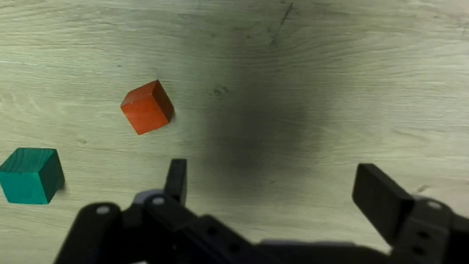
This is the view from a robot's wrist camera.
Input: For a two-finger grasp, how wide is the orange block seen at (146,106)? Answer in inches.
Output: 2.0
